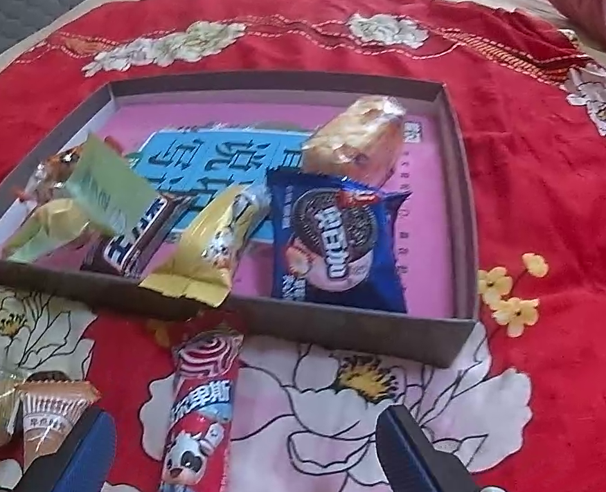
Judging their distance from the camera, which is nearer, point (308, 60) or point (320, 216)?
point (320, 216)

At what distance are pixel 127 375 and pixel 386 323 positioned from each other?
11.8 cm

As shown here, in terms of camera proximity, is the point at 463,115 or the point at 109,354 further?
the point at 463,115

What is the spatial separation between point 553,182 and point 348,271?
19.0cm

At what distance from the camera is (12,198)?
10.27 inches

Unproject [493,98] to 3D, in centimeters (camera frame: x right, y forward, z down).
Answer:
(16.8, 33.0, -13.1)

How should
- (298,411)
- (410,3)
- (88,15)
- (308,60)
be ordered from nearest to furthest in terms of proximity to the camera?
(298,411)
(308,60)
(410,3)
(88,15)

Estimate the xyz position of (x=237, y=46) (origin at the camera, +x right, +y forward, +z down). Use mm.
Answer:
(-65, 428, -222)

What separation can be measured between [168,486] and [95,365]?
0.271 feet

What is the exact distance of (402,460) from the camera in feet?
0.310

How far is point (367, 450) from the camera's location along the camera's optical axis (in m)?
0.155

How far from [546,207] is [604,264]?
0.055m

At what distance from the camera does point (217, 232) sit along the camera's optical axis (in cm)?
18.1

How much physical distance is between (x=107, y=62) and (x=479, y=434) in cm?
52.3

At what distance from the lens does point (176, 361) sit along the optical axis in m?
0.179

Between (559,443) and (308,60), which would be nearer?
(559,443)

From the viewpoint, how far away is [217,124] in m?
0.330

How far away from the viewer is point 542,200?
250 millimetres

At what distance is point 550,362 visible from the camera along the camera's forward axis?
17.0 centimetres

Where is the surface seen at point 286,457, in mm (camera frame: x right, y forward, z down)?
(-5, 154, 83)

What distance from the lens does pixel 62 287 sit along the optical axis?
0.647 feet

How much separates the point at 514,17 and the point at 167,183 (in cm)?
45.9

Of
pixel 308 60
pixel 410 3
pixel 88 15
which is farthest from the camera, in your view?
pixel 88 15
